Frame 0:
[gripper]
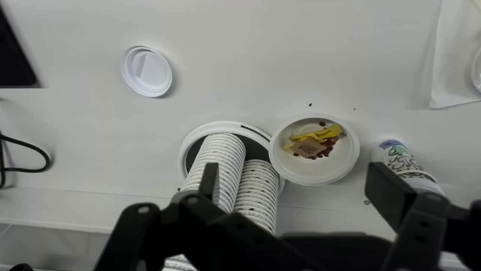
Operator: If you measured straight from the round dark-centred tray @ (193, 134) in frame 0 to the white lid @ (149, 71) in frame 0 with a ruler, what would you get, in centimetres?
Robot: About 14.2 cm apart.
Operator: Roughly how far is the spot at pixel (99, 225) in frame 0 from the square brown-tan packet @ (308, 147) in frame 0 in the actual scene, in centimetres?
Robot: Just about 63.4 cm.
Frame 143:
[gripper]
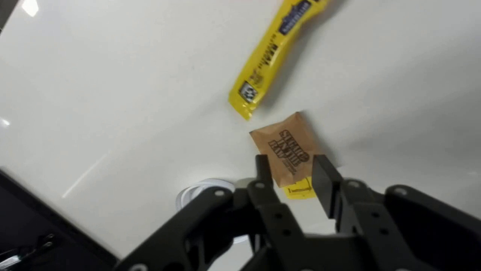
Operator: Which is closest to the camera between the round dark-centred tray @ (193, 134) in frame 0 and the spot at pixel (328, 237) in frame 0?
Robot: the spot at pixel (328, 237) in frame 0
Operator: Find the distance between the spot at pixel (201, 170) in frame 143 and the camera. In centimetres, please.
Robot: I'd say 29.2 cm.
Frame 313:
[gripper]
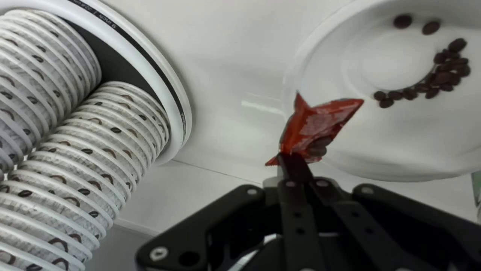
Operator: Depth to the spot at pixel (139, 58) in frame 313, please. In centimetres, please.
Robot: Maybe 24.0 cm.
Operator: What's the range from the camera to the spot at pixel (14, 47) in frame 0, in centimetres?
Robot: Its depth is about 51.8 cm.
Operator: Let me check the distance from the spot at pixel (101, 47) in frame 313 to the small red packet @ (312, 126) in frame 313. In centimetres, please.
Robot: About 20.5 cm.
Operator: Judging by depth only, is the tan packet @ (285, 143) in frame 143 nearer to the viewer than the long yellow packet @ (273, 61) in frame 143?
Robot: no
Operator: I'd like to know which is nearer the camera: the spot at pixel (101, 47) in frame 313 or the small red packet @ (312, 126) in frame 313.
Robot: The small red packet @ (312, 126) in frame 313 is nearer the lens.
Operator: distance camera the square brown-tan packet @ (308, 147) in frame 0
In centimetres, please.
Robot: 51.4 cm, roughly.
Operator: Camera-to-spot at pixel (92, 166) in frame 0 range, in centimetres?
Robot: The camera is 67.7 cm from the spot at pixel (92, 166) in frame 0.
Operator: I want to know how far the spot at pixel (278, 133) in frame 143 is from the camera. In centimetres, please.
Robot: Maybe 23.0 cm.
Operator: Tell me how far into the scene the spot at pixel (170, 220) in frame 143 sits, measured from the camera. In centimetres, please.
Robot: About 10.1 cm from the camera.
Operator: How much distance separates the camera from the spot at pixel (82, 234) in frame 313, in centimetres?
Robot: Depth: 20.5 cm.
